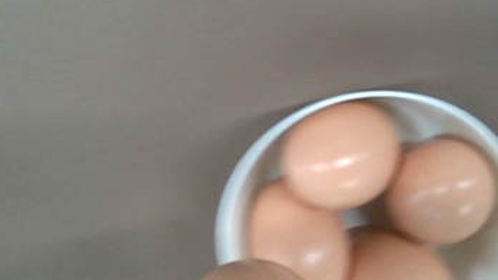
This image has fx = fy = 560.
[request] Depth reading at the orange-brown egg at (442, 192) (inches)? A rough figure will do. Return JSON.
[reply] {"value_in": 8}
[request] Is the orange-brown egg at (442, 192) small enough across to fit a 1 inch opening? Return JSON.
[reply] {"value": false}
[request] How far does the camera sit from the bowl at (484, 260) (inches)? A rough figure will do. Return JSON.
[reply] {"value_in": 9}
